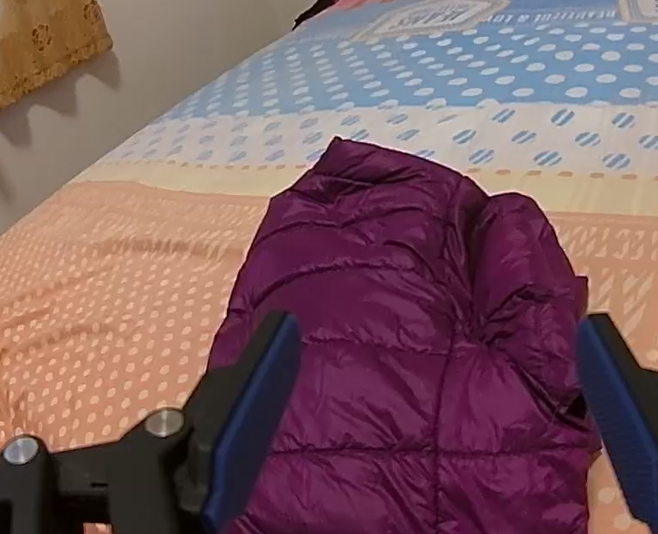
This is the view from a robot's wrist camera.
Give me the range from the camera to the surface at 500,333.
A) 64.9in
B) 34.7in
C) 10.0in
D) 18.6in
C)
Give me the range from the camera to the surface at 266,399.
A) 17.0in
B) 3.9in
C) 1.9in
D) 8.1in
B)
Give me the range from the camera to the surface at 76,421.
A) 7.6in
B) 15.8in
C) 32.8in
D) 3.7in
B)
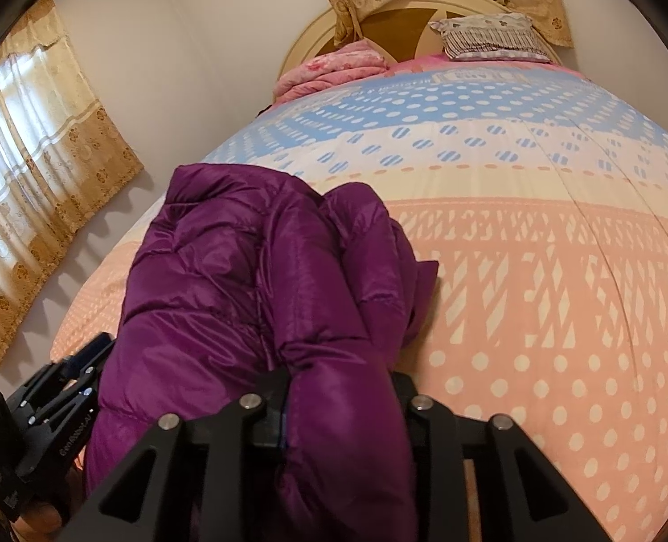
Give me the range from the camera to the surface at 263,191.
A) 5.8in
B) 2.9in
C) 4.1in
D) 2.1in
A)
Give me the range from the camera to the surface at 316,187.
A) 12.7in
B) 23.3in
A)
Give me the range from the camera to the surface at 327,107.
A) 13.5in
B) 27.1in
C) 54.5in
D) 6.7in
B)
